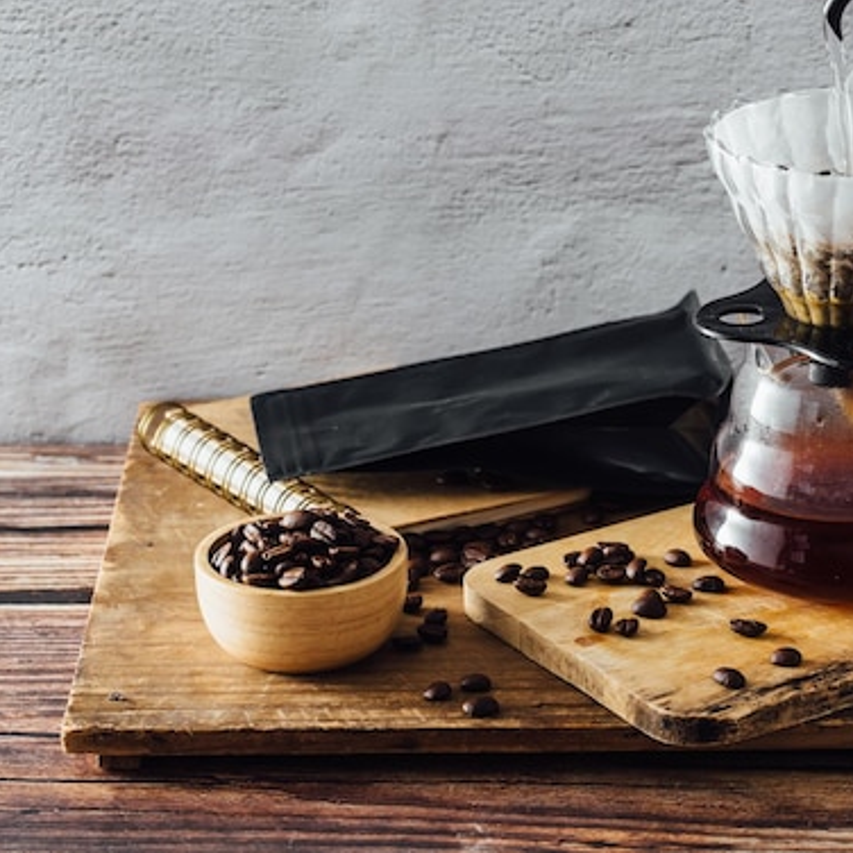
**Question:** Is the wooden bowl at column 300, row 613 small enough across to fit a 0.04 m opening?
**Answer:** no

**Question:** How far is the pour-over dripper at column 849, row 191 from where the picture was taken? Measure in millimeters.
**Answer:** about 1290 mm

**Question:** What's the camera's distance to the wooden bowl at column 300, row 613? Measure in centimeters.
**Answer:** about 130.8 cm

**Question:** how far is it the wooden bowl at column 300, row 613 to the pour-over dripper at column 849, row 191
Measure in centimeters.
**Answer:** about 28.8 cm

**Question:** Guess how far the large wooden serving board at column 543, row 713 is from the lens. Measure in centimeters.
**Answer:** about 129.6 cm

